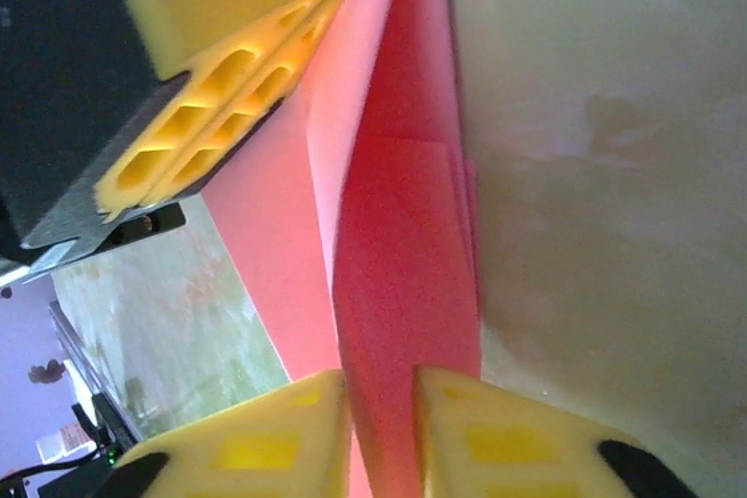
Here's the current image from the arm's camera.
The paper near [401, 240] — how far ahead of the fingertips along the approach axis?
Around 0.014 m to go.
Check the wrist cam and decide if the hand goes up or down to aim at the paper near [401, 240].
Direction: up.
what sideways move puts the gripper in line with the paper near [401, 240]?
Just about 0.004 m right.
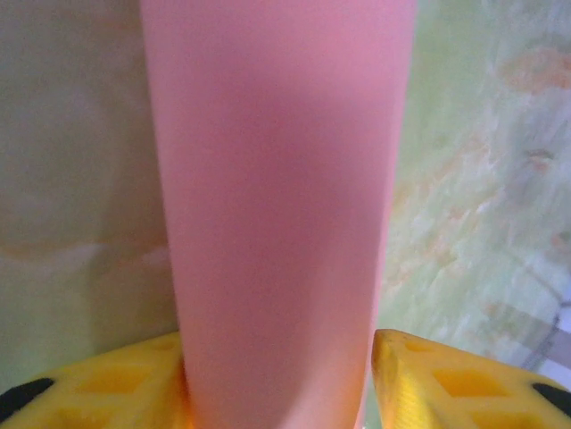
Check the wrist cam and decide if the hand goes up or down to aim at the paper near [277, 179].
Direction: up.
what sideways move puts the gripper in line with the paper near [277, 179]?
Just about 0.002 m left.
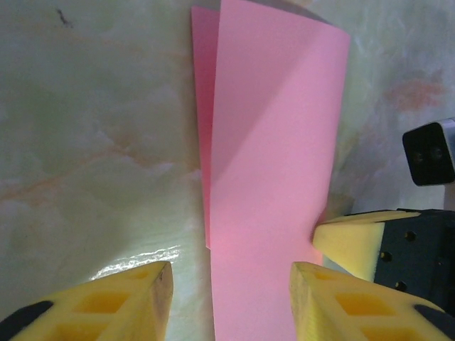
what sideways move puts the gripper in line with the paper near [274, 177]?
Just about 0.023 m right.
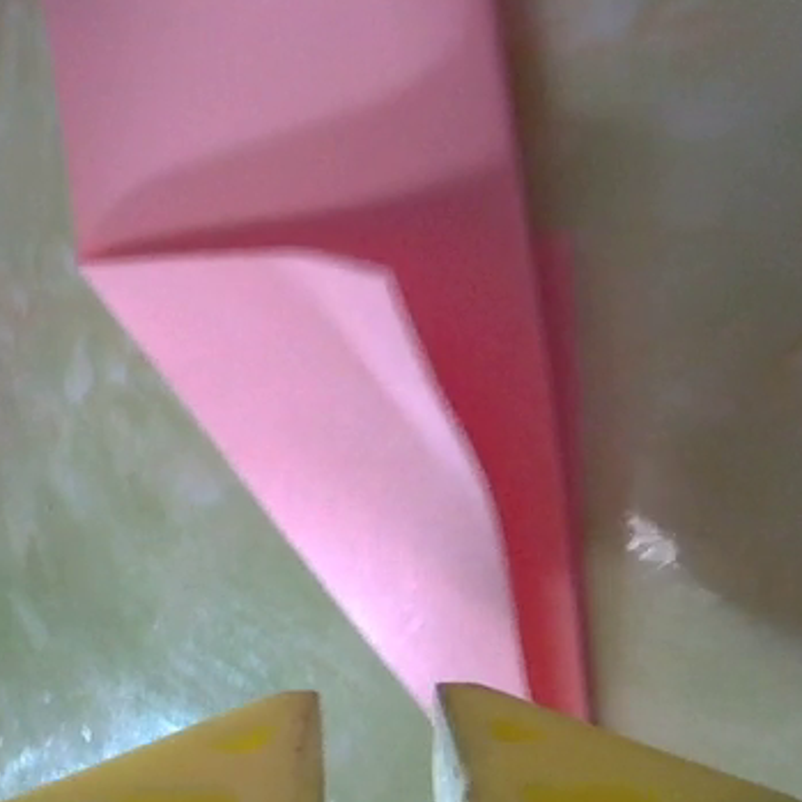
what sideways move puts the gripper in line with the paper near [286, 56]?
Just about 0.012 m left.
